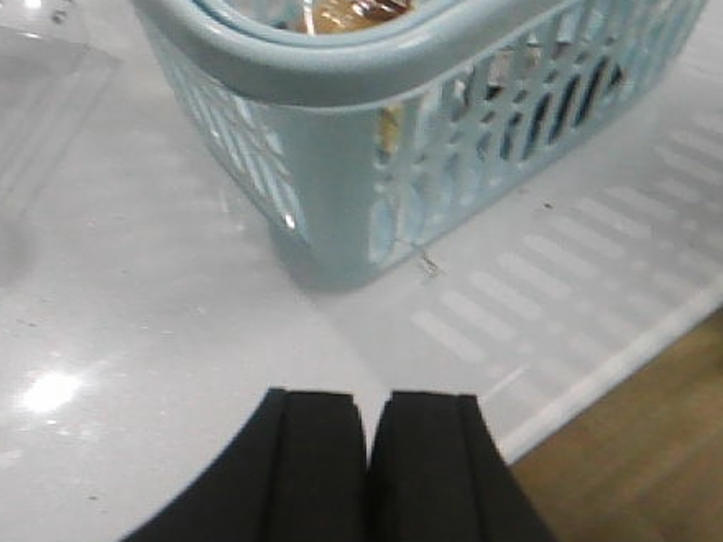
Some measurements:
How far does pixel (x=150, y=309) lie from the point of view of this shot? Answer in a sentence.
Pixel (x=150, y=309) has a depth from the camera of 16.2 inches.
What's the depth of pixel (x=577, y=240) in this frame? Answer in a sentence.
The estimated depth of pixel (x=577, y=240) from the camera is 16.7 inches.
Does pixel (x=17, y=352) lie beyond 7 inches of the camera? Write 1 for yes and 0 for no.
1
Determine the distance from pixel (x=692, y=505) to pixel (x=17, y=352). Tell me briefly.
Straight-line distance, pixel (x=692, y=505) to pixel (x=17, y=352): 38.5 inches.
Which is the closer of the two, pixel (x=628, y=243) or pixel (x=143, y=41)? Answer in a sentence.
Of pixel (x=628, y=243) and pixel (x=143, y=41), the shallower in depth is pixel (x=628, y=243).
what depth is pixel (x=666, y=76) at
Answer in a sentence.
The distance from the camera to pixel (x=666, y=76) is 19.1 inches.
